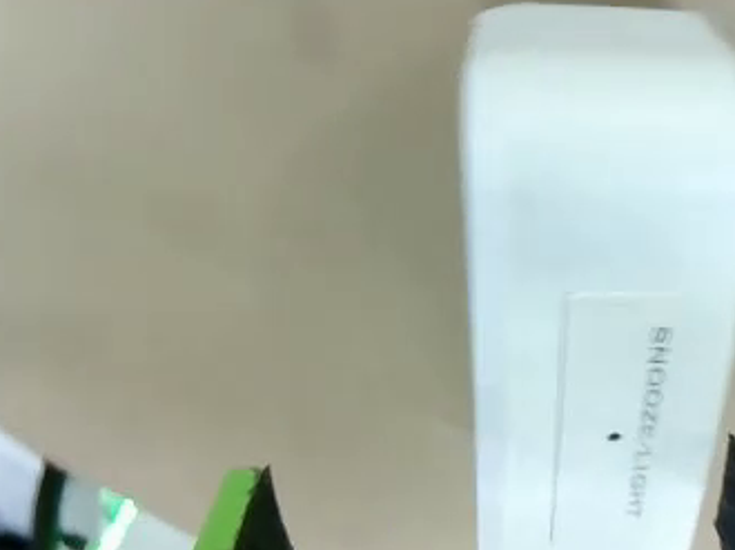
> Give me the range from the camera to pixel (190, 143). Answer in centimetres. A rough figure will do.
22 cm
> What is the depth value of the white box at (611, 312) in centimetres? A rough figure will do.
13 cm
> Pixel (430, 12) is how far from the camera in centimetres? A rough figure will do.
18 cm
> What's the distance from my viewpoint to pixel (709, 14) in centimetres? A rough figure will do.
17 cm
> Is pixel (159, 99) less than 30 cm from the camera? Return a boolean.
true
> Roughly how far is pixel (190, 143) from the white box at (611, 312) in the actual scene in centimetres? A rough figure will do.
13 cm
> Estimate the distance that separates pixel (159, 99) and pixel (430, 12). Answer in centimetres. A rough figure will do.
8 cm
